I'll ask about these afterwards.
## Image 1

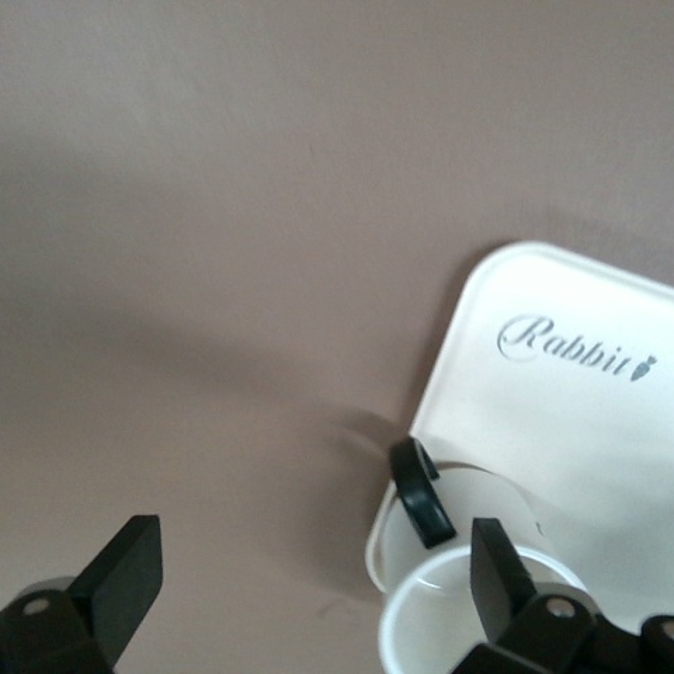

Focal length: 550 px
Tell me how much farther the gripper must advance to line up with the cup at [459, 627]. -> 7.4 cm
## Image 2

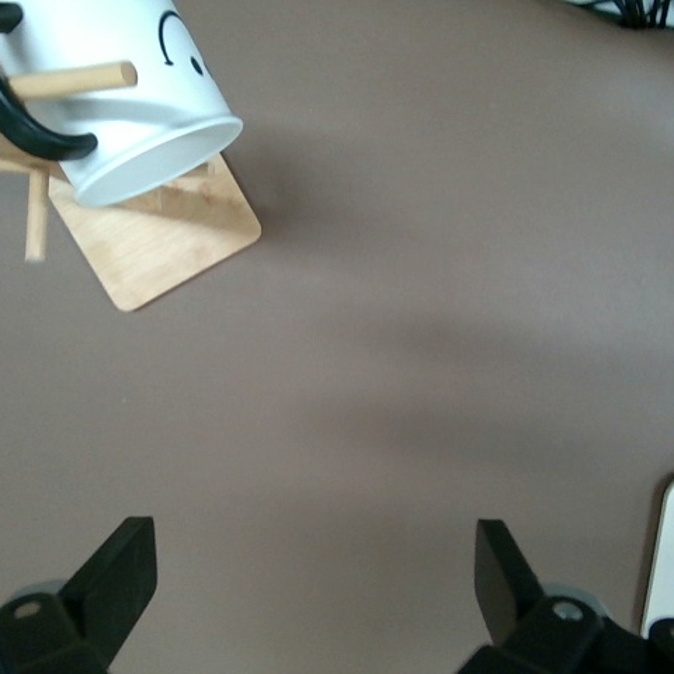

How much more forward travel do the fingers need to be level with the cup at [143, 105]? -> 8.2 cm
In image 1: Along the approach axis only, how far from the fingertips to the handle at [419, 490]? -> 6.9 cm
